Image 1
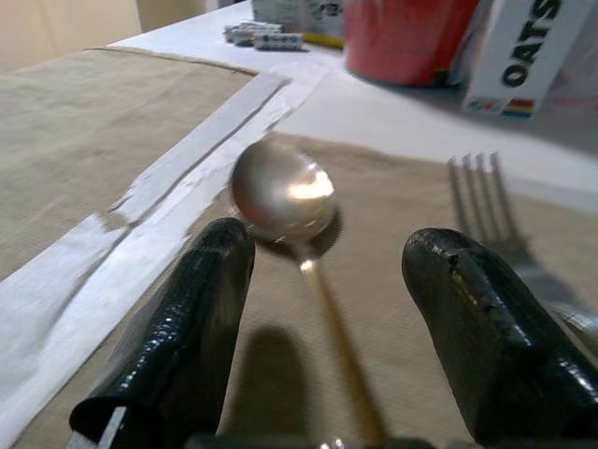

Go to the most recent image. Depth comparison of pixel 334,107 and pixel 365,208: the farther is pixel 334,107.
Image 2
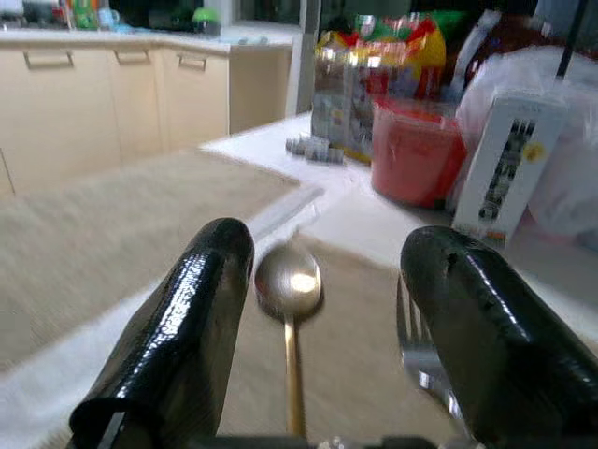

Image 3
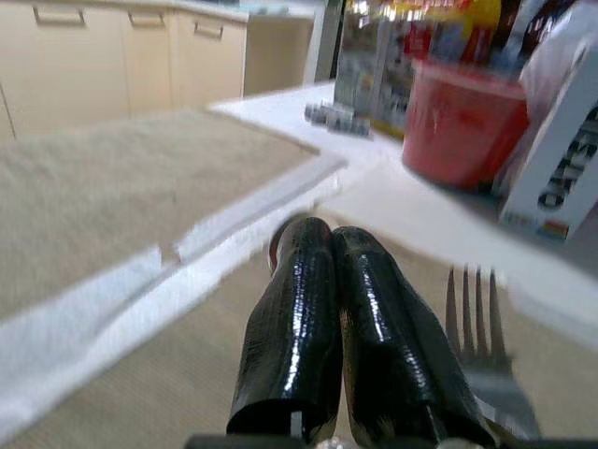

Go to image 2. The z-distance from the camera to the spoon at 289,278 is 24.0 cm.
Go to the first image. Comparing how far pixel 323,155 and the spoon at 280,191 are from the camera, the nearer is the spoon at 280,191.
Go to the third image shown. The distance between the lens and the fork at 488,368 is 14.6 cm.
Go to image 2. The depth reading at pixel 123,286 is 22.5 cm.
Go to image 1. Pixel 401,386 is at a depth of 9.7 cm.
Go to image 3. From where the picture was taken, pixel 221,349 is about 14.2 cm away.
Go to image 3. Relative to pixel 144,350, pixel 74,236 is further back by 5.0 cm.
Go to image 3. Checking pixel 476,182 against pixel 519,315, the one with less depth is pixel 519,315.
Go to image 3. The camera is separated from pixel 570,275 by 22.0 cm.
